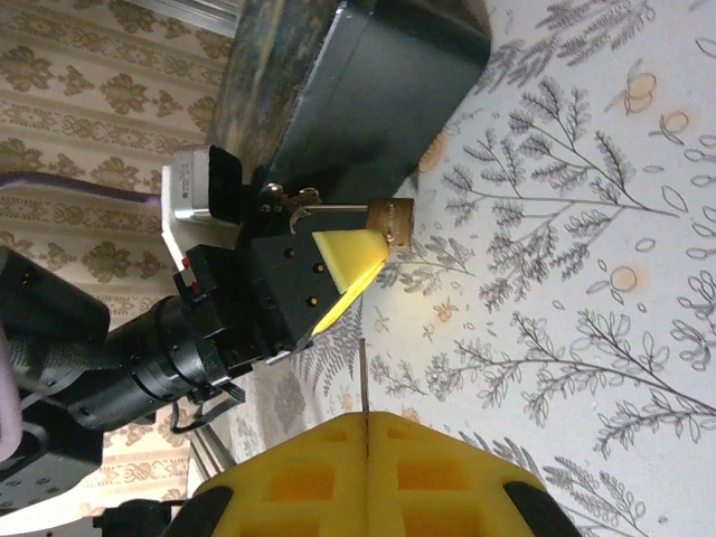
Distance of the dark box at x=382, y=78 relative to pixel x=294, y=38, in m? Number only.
0.052
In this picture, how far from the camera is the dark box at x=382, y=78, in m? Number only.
0.212
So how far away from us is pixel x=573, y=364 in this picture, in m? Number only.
0.169
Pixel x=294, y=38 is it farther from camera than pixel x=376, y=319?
No
